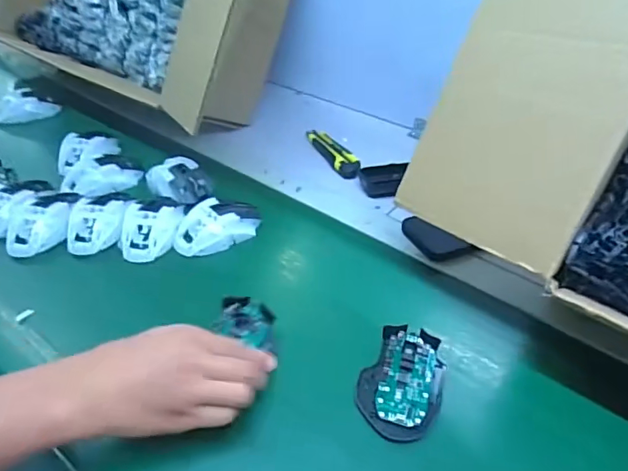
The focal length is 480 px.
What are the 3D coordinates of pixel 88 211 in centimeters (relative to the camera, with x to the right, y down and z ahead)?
(-27.6, -2.9, 58.8)

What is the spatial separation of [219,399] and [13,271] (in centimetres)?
36.0

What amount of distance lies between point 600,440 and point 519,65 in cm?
34.0

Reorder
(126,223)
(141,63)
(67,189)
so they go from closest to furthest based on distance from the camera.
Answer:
(126,223)
(67,189)
(141,63)

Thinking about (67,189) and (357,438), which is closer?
(357,438)

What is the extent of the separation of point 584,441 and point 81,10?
1.023 meters

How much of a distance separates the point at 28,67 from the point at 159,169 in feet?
1.868

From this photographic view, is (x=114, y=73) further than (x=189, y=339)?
Yes

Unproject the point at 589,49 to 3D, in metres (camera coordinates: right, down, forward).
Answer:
(0.235, -0.159, 0.411)

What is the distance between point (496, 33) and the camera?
0.460m

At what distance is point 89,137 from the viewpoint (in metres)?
0.732

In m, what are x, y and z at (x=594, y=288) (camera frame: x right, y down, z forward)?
(0.236, 0.045, 0.405)

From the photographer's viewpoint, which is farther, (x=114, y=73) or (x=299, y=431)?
(x=114, y=73)

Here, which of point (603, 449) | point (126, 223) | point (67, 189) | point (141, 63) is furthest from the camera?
point (141, 63)

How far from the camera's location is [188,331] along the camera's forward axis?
0.413m

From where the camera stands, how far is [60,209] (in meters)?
0.586

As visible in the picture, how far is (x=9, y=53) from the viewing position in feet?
3.318

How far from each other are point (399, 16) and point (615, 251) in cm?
63.3

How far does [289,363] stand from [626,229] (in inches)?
12.89

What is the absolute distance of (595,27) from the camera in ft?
1.338

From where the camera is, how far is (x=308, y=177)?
714mm

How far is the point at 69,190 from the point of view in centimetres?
67.2

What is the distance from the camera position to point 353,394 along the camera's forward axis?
1.451 feet
